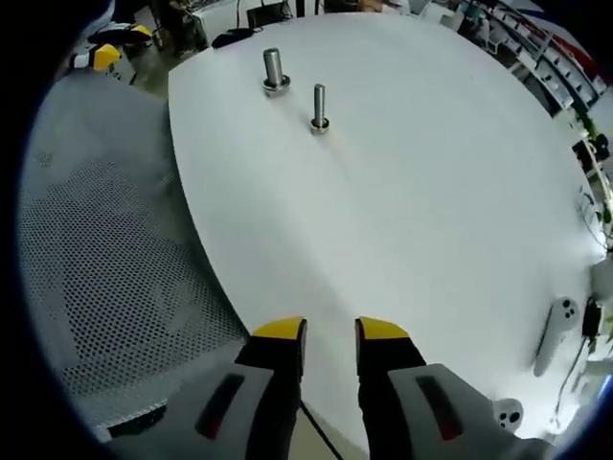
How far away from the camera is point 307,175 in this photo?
0.188 metres

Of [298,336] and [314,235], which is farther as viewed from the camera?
[314,235]

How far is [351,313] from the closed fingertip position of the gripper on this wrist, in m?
0.033

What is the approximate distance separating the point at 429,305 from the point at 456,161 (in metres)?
0.172

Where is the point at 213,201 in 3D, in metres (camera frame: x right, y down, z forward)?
(-0.108, -0.029, 0.183)

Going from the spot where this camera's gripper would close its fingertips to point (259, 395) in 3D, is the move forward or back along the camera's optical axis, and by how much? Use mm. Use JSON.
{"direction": "back", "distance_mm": 84}

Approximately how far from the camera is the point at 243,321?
5.94 inches

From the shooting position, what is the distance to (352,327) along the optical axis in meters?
0.151

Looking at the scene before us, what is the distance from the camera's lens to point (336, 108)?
0.215m

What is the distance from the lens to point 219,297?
16.4cm

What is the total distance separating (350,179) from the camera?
0.614ft

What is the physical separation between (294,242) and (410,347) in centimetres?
12.3

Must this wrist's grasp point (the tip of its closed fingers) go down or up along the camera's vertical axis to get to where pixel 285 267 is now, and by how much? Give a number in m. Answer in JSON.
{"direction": "up", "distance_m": 0.024}

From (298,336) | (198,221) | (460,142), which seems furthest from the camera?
(460,142)

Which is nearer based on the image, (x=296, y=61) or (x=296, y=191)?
(x=296, y=191)

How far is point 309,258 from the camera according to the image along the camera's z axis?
0.167 meters

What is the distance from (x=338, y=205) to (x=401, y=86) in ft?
0.768

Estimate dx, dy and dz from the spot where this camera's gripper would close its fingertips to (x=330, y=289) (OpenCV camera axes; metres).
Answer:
(-0.002, -0.007, 0.032)

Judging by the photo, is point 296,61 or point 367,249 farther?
point 296,61

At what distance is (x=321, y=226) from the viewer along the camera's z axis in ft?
0.573

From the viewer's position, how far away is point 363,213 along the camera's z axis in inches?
6.99

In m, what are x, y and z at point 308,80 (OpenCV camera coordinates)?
(-0.016, -0.218, 0.236)

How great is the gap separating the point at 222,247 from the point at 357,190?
136 millimetres

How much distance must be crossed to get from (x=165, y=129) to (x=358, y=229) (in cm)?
34.3

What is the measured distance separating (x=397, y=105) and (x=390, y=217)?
16.5cm

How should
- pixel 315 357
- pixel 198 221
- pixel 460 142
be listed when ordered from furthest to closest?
pixel 460 142 > pixel 198 221 > pixel 315 357

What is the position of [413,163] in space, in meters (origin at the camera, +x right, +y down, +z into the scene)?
(0.100, -0.072, 0.193)
